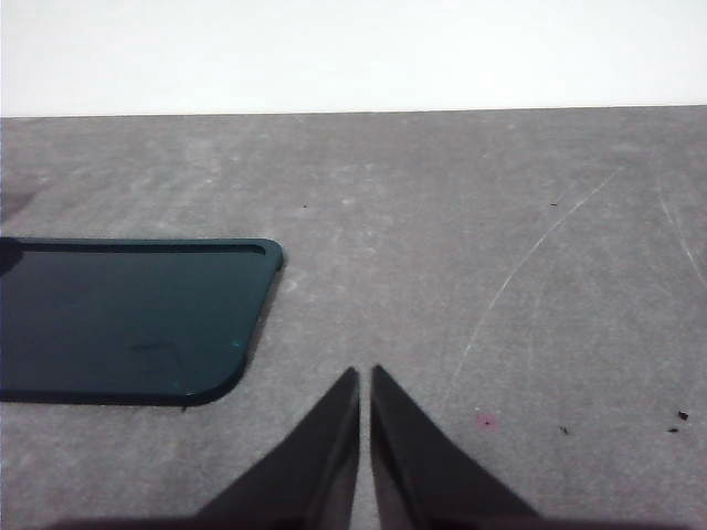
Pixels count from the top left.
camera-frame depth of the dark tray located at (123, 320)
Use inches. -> about 12.8 inches
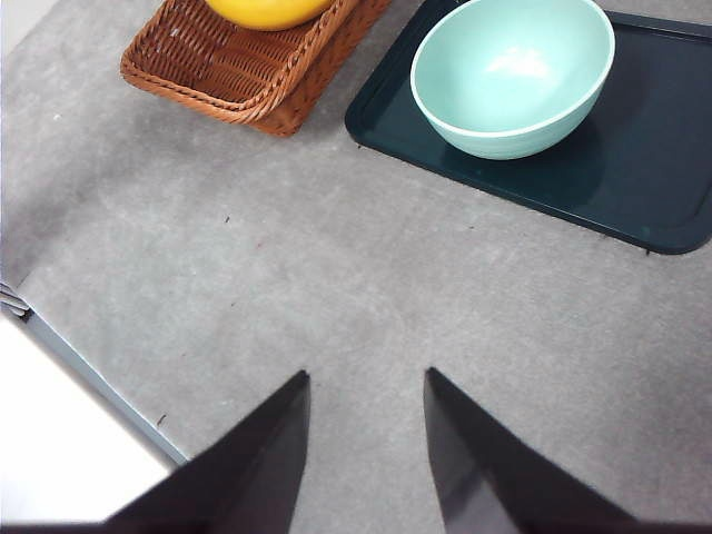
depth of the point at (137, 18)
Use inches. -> about 23.3 inches
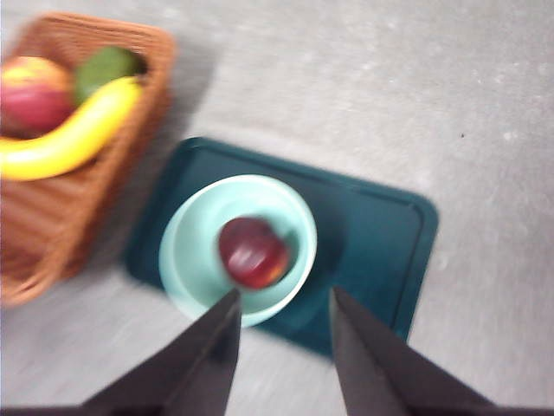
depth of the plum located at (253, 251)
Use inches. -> about 11.7 inches
